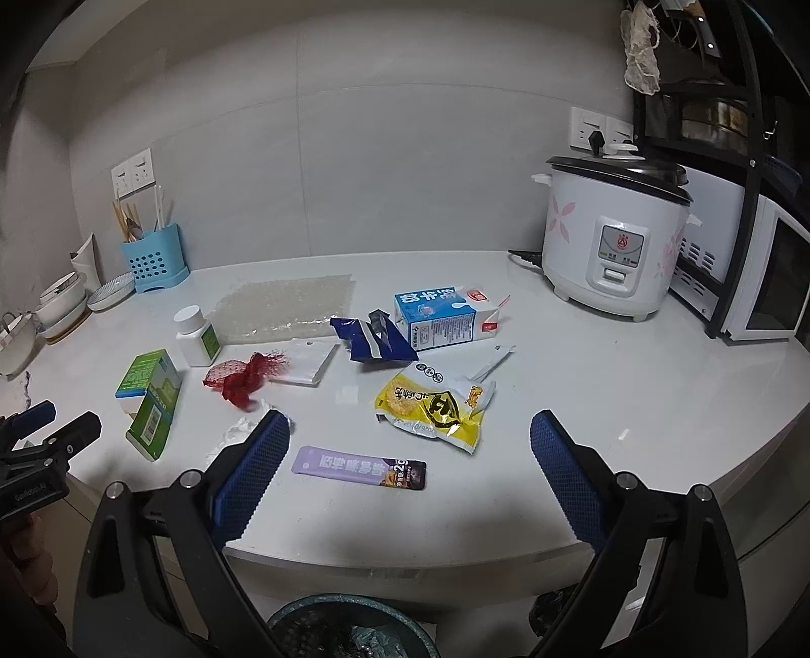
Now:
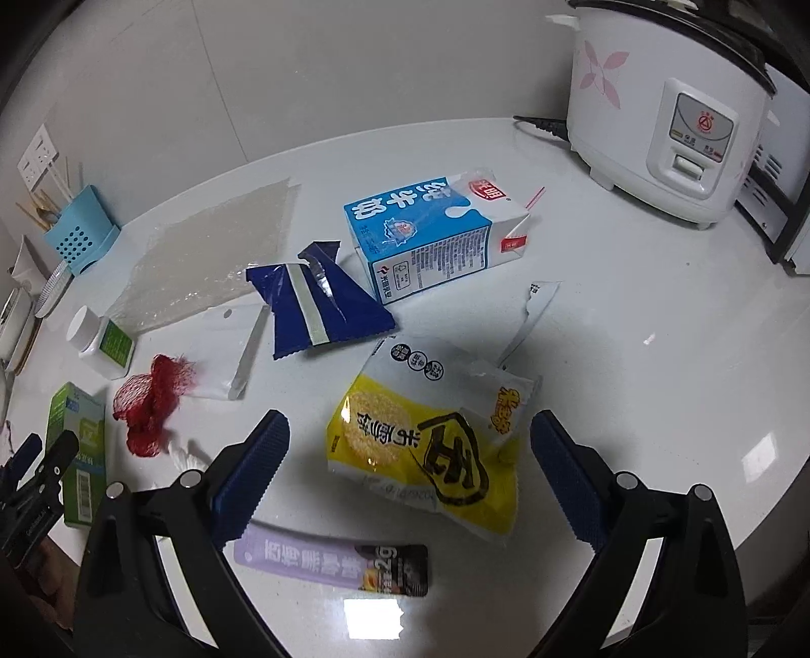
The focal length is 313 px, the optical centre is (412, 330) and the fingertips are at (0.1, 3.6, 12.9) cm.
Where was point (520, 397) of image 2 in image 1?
[482, 390]
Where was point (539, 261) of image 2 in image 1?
[505, 339]
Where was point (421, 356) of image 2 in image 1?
[432, 370]
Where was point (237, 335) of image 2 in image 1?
[317, 354]
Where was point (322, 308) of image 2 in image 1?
[379, 343]
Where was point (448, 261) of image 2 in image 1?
[450, 332]
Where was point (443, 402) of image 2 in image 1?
[441, 389]
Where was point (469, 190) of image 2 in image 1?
[466, 295]
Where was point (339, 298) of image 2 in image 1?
[390, 339]
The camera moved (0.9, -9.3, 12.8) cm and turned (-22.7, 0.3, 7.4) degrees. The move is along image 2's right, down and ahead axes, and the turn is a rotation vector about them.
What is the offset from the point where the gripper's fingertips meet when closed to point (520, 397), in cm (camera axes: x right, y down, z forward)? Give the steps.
Match in image 1: (482, 390)
Lens distortion: small
Corrected for the turn = (482, 390) rotated by (22.7, -0.3, -7.4) degrees = (480, 255)
Shift in y = 255 - 397 = -142 px
Pixels from centre = 255 - 330 = -75 px
Depth = (focal length * move down - pixels from centre * move ahead) / shift = (313 * (-9.3) - (-75) * 12.8) / (-142) = (-2910.9 - (-960)) / (-142) = -1950.9 / (-142) = 13.7 cm
Right of the camera: about 5.0 cm
Down from the camera: about 3.1 cm
From the fingertips = (right, down, depth) - fingertips = (5.0, 3.1, 13.7) - (0.1, 3.6, 12.9) = (4.9, -0.5, 0.8) cm
Between the fingers? maybe
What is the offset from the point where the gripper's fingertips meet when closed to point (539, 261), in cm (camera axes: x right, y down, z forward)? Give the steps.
Match in image 1: (505, 339)
Lens distortion: too large to triangulate
Depth: about 20.4 cm
Right of the camera: about 8.9 cm
Down from the camera: about -4.8 cm
From the fingertips = (right, down, depth) - fingertips = (8.9, -4.8, 20.4) - (0.1, 3.6, 12.9) = (8.8, -8.4, 7.5) cm
Between the fingers? no
